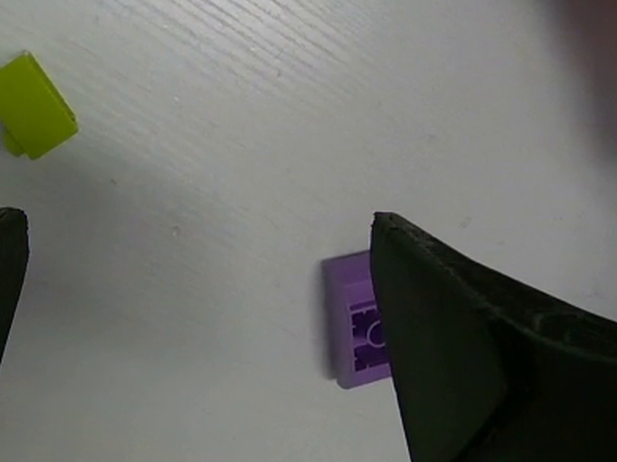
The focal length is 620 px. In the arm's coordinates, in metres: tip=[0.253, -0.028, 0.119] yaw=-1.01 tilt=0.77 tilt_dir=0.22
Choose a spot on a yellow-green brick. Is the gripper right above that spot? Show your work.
Yellow-green brick: pixel (16, 94)
Spot straight below the gripper: (124, 152)
Error right in the image ~ -0.040 m
Error up in the image ~ 0.027 m
Image right, in the arm's axes = (cos(yaw), sin(yaw)) = (cos(-1.01), sin(-1.01)) = (0.532, -0.847)
Image up, in the arm's axes = (-sin(yaw), cos(yaw)) = (0.847, 0.532)
Move = error right * image right + error up * image up = -0.040 * (0.532, -0.847) + 0.027 * (0.847, 0.532) = (0.002, 0.048) m
New position = tip + move = (0.253, -0.028) + (0.002, 0.048) = (0.255, 0.020) m
Distance to move = sqrt(0.002**2 + 0.048**2) = 0.048 m
Lined up (within 0.02 m)? 0.048 >= 0.02, so no
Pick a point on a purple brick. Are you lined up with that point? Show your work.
Purple brick: pixel (361, 363)
Spot straight below the gripper: (124, 152)
Error right in the image ~ 0.102 m
Error up in the image ~ -0.098 m
Image right, in the arm's axes = (cos(yaw), sin(yaw)) = (cos(-1.01), sin(-1.01)) = (0.532, -0.847)
Image up, in the arm's axes = (-sin(yaw), cos(yaw)) = (0.847, 0.532)
Move = error right * image right + error up * image up = 0.102 * (0.532, -0.847) + (-0.098) * (0.847, 0.532) = (-0.029, -0.139) m
New position = tip + move = (0.253, -0.028) + (-0.029, -0.139) = (0.224, -0.167) m
Distance to move = sqrt((-0.029)**2 + (-0.139)**2) = 0.142 m
Lined up (within 0.02 m)? 0.142 >= 0.02, so no
